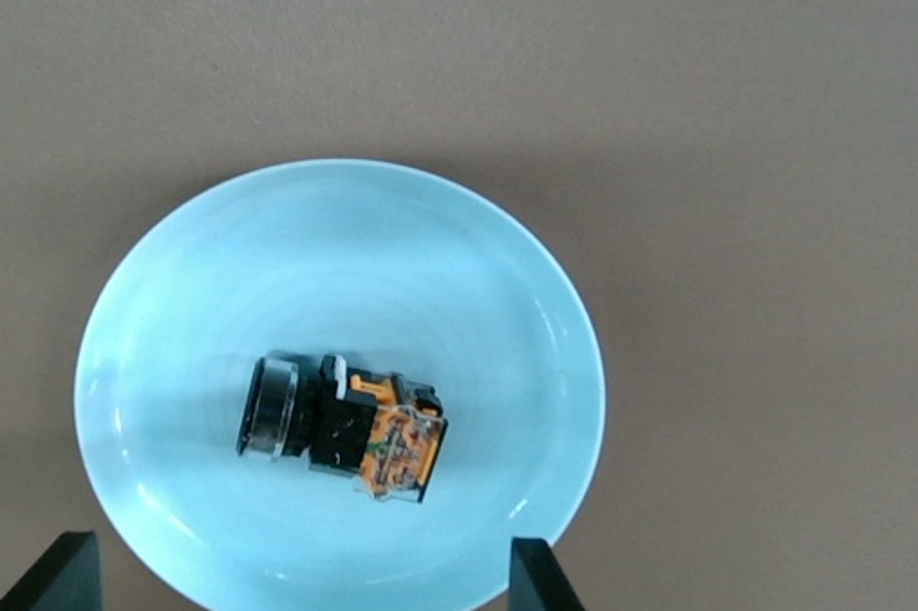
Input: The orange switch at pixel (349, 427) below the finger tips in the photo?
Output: No.
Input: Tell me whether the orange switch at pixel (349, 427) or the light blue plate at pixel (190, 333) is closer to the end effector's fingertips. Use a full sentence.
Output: Between the orange switch at pixel (349, 427) and the light blue plate at pixel (190, 333), the end effector is closest to the orange switch.
